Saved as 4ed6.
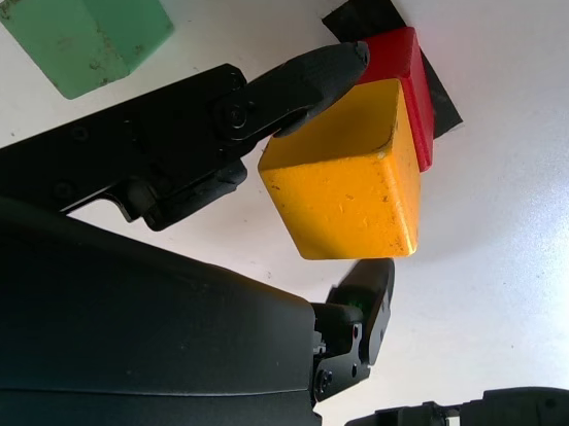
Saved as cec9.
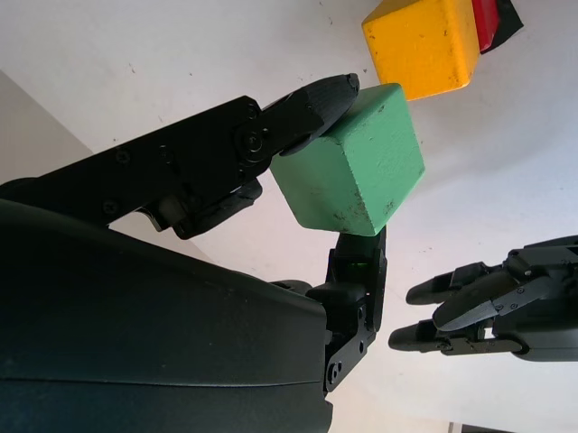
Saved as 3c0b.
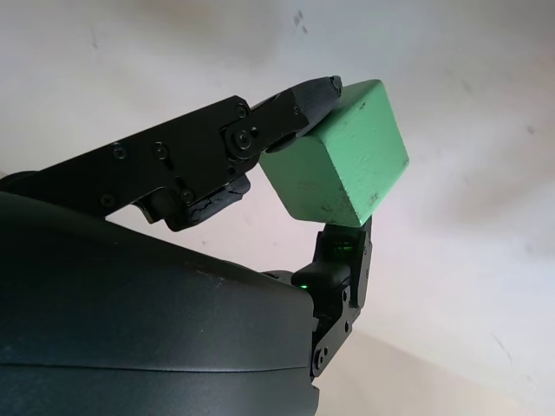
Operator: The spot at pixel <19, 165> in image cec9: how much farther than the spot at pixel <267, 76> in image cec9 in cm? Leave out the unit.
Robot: 20.4
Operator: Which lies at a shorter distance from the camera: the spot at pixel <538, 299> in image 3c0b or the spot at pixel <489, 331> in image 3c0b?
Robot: spot at pixel <538, 299> in image 3c0b
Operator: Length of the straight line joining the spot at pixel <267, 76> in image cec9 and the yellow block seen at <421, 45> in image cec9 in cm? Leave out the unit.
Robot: 20.0
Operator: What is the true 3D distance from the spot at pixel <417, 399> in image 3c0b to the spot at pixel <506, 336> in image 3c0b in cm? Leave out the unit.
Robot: 30.4
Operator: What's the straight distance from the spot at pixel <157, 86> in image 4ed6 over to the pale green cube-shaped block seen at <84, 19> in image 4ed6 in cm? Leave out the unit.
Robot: 7.6
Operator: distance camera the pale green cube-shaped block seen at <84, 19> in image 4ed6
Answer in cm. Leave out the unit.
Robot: 16.3
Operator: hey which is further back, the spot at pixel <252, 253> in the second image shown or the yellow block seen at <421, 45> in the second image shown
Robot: spot at pixel <252, 253> in the second image shown
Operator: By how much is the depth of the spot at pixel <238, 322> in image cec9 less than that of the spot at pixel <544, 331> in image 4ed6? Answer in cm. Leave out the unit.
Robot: 25.6
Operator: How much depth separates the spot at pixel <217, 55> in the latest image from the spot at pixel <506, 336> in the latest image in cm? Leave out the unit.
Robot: 22.0
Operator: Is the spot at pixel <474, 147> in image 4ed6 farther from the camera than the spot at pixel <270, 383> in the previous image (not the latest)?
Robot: Yes
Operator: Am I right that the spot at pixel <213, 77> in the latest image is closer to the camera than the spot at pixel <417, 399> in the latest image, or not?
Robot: Yes
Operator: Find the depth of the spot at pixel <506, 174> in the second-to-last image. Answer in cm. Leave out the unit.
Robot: 31.2
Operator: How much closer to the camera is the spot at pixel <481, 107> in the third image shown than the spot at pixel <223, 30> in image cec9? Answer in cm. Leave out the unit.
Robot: 13.5
